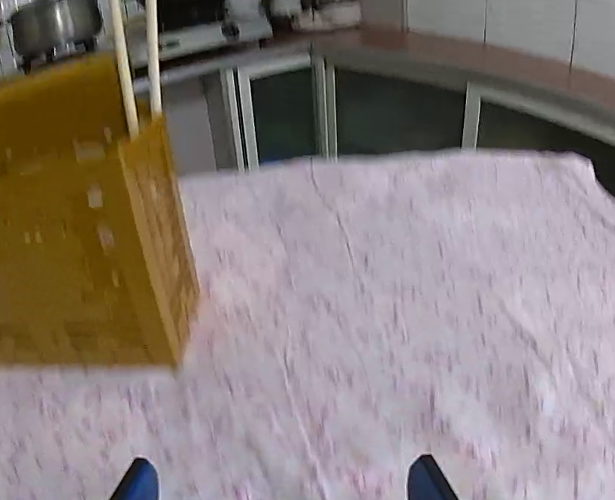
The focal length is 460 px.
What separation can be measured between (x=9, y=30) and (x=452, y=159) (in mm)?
1428

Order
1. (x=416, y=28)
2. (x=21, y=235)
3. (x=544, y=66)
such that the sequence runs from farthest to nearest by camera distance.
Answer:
(x=416, y=28) → (x=544, y=66) → (x=21, y=235)

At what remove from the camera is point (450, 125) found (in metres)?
1.150

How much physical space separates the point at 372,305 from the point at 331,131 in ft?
4.109

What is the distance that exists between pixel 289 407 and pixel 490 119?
1015 mm

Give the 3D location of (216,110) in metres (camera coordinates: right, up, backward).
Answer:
(-0.245, 0.397, -1.246)

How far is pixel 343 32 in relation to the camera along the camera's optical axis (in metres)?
1.570

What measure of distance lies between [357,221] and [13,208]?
255 millimetres

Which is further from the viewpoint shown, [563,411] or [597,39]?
[597,39]

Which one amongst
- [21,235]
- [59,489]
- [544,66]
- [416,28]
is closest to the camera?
[59,489]

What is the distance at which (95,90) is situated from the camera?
24.1cm

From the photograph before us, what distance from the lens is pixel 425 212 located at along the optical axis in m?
0.384

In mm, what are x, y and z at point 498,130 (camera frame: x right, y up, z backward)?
(460, 305, -1036)

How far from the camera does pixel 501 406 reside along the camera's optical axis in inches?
8.45

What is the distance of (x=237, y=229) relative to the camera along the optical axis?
1.225 ft

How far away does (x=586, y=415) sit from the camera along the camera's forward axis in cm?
20.4

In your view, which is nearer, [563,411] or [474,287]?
[563,411]

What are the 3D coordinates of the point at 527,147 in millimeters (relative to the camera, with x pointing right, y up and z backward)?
(519, 262, -1002)

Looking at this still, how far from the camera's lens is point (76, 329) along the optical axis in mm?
236

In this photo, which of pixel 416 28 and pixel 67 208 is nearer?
pixel 67 208

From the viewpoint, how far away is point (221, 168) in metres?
1.352

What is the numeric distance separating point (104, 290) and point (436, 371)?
0.596 ft

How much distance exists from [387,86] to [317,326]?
113.2 cm
